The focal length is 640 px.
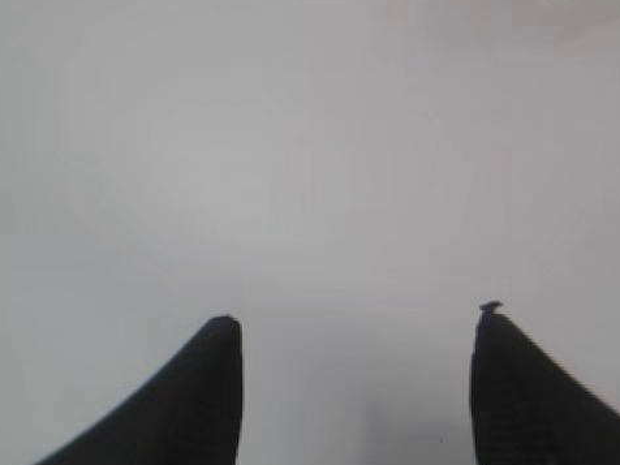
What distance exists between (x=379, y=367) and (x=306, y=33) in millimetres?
176

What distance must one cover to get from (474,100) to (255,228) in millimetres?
132

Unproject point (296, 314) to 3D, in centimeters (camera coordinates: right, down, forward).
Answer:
(-0.7, 4.1, 32.4)

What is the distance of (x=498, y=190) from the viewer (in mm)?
326

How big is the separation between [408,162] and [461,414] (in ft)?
0.420

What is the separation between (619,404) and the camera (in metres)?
0.317

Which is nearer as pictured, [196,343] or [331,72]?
[196,343]

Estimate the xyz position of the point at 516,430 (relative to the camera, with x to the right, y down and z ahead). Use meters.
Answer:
(0.030, 0.029, 0.094)

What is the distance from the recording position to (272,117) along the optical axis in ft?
1.084

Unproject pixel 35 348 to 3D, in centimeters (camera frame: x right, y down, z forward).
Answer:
(-13.2, 5.6, 32.6)

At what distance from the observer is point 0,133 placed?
0.333 meters

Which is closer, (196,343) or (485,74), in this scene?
(196,343)

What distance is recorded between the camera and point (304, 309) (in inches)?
12.75

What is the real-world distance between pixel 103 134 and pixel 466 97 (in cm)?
18.8

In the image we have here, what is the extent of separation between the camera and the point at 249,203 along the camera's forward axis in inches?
12.91

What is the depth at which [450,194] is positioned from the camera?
1.070 ft

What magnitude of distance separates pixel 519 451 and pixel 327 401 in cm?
23.4

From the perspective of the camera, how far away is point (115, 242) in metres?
0.328

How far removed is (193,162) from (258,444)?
0.469 feet

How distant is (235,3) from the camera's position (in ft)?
1.098
